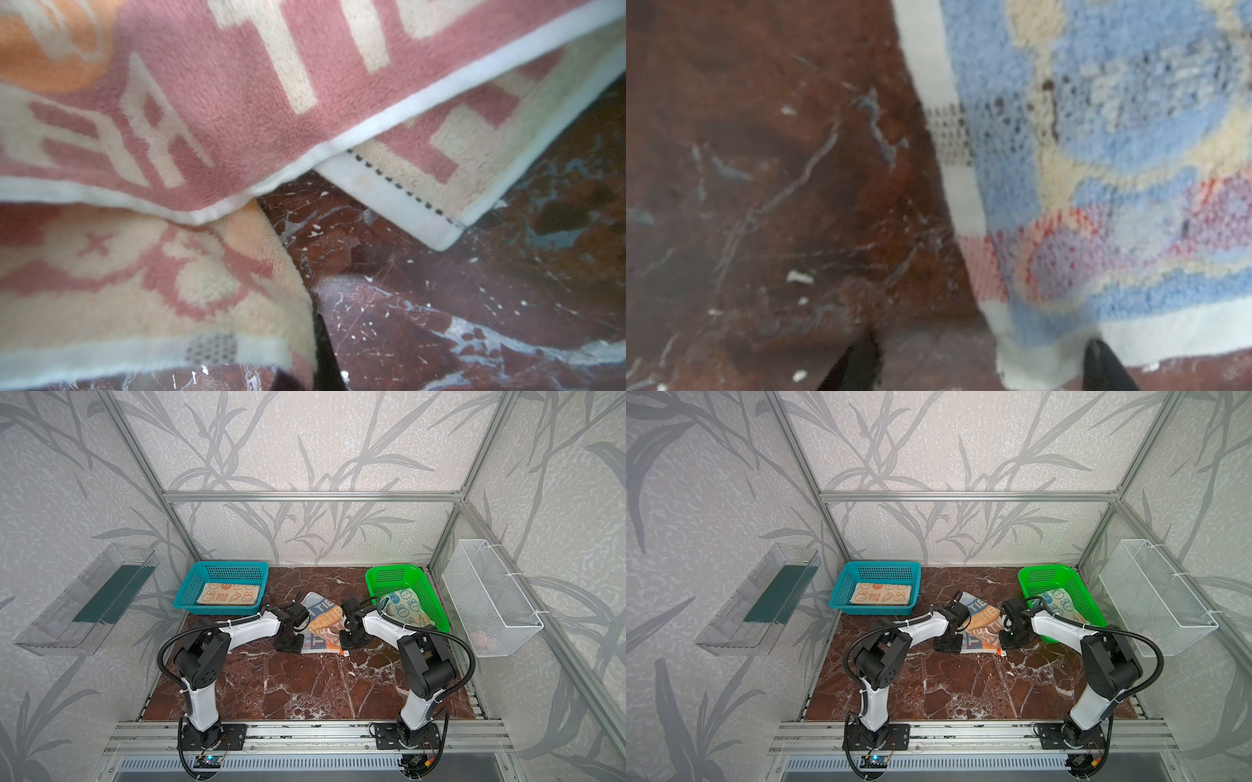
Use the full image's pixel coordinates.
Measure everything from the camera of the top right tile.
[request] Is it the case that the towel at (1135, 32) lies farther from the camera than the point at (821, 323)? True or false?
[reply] False.
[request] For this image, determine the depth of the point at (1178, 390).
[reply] 110 millimeters.
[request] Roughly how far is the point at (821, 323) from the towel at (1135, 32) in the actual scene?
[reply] 82 millimeters.
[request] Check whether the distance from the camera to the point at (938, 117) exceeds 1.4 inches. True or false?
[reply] True.
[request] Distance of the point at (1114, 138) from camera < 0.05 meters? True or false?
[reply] False.
